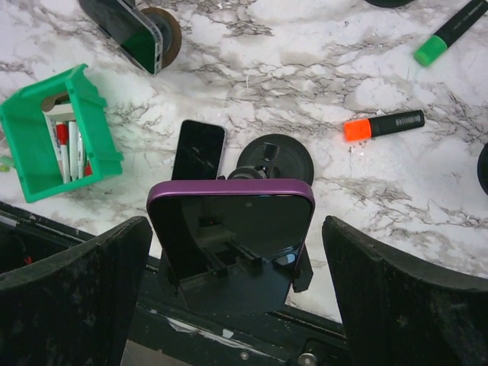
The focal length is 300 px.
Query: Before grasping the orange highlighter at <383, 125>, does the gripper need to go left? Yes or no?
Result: No
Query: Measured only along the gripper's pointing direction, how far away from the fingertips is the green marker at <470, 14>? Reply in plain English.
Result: Around 13.2 inches to go.
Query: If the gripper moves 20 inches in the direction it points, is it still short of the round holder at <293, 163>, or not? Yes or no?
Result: No
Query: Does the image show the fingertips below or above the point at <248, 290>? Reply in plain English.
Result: The fingertips appear above the point at <248, 290> in the image.
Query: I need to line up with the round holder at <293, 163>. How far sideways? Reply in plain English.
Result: Something like 2.9 inches right.
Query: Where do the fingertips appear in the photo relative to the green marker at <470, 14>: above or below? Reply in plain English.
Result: In the photo, the fingertips are below the green marker at <470, 14>.
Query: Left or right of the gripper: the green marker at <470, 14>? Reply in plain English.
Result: right
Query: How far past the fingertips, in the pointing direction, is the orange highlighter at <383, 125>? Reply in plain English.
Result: Estimated 9.5 inches.
